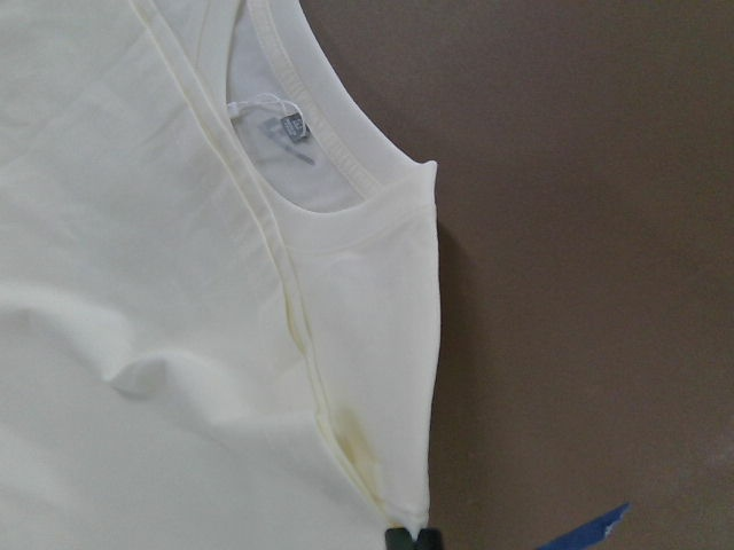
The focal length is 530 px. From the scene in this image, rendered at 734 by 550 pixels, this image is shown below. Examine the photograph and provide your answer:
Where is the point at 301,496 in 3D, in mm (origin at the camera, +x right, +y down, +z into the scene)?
(-38, 125, 297)

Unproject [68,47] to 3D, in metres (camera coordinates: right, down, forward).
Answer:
(-0.173, -0.130, 0.304)

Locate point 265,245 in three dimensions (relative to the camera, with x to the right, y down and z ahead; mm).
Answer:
(-54, -15, 281)

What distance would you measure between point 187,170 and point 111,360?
4.82 inches

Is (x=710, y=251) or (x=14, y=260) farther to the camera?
(x=14, y=260)

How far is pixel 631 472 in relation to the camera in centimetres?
24.7

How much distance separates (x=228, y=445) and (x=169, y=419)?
4.5 centimetres

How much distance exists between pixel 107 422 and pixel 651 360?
1.034ft

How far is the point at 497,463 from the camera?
0.856ft

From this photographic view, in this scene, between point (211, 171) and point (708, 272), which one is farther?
point (211, 171)

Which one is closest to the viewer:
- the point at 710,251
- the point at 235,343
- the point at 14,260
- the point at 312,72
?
the point at 710,251

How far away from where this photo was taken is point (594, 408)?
0.251m

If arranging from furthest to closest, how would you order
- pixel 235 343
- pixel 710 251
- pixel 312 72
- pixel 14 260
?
pixel 14 260
pixel 235 343
pixel 312 72
pixel 710 251

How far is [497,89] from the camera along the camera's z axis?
0.259m

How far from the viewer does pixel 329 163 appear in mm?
275

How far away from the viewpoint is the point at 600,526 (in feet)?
0.819

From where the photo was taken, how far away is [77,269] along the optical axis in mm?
313

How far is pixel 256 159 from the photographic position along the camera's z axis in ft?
0.936

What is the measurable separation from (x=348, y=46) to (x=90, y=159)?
0.161 m

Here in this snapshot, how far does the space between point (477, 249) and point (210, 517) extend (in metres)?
0.226

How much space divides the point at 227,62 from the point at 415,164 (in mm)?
116

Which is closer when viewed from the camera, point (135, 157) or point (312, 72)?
point (312, 72)

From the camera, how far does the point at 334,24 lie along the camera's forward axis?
0.913ft
